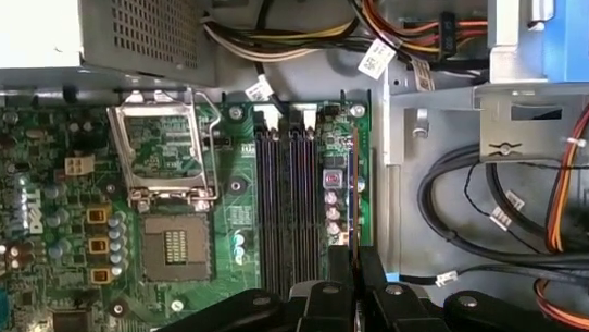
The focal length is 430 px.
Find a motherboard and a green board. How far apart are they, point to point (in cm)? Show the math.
Motherboard: pixel (99, 256), depth ~ 25.9 cm
Green board: pixel (73, 316), depth ~ 26.2 cm
Offset across the image ~ 4.2 cm
Depth offset = 26.2 - 25.9 = 0.3 cm
Total distance = sqrt(offset across the image**2 + depth offset**2) = sqrt(4.2**2 + 0.3**2) = 4.2 cm
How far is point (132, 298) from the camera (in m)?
0.26
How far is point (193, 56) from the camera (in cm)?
21.7
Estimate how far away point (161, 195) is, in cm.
25.1
